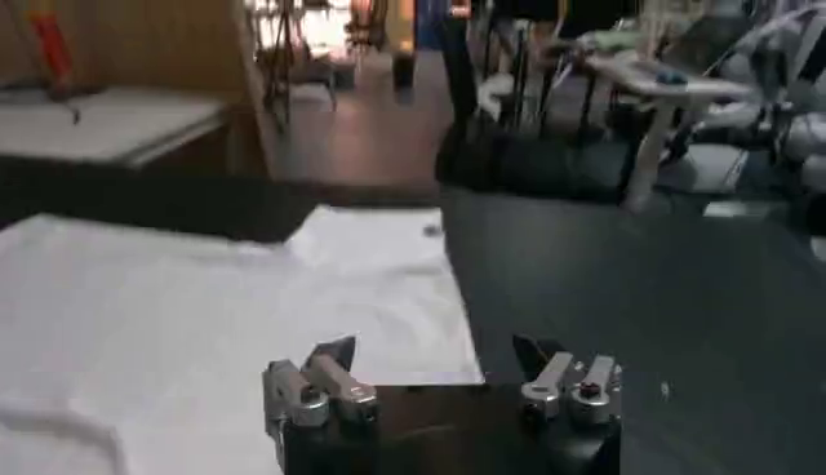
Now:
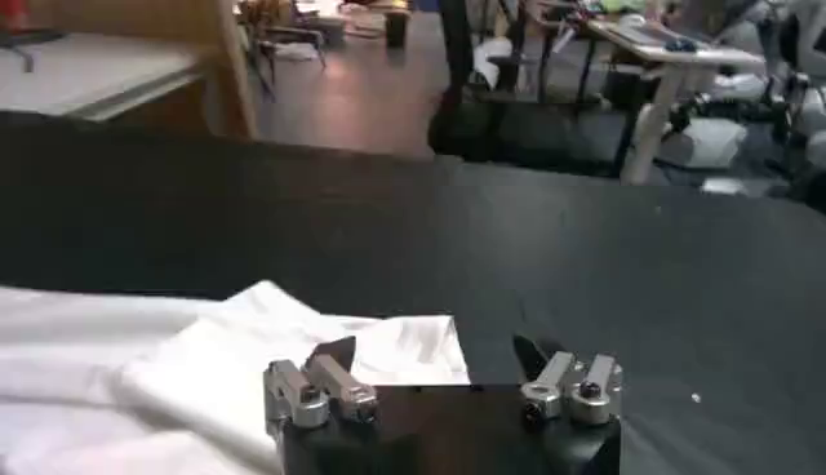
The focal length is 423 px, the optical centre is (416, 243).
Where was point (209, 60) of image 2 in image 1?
[233, 107]
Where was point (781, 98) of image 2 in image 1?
[768, 126]
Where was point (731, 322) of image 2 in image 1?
[721, 333]
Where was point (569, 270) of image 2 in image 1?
[571, 290]
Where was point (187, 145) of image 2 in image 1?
[219, 186]
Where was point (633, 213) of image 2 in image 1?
[630, 238]
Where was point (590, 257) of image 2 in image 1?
[590, 278]
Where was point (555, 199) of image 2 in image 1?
[557, 227]
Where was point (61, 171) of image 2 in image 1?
[109, 212]
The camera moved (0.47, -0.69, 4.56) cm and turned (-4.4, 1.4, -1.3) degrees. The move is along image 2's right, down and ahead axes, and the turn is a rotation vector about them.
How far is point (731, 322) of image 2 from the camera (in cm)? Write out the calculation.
In image 1: (721, 333)
Lens distortion: small
Without the rotation = (721, 333) rotated by (4.4, -1.4, 1.3) degrees = (700, 305)
Shift in x = 700 - 731 = -31 px
Pixels from centre = 700 - 416 = 284 px
Depth = (focal length × move right - pixels from centre × move ahead) / shift = (423 × 0.47 - 284 × 4.56) / (-31) = (198.81 - 1295.04) / (-31) = -1096.23 / (-31) = 35.4 cm
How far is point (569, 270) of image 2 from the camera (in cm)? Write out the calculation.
In image 1: (571, 290)
Lens distortion: small
Without the rotation = (571, 290) rotated by (4.4, -1.4, 1.3) degrees = (558, 260)
Shift in x = 558 - 569 = -11 px
Pixels from centre = 558 - 416 = 142 px
Depth = (focal length × move right - pixels from centre × move ahead) / shift = (423 × 0.47 - 142 × 4.56) / (-11) = (198.81 - 647.52) / (-11) = -448.71 / (-11) = 40.8 cm
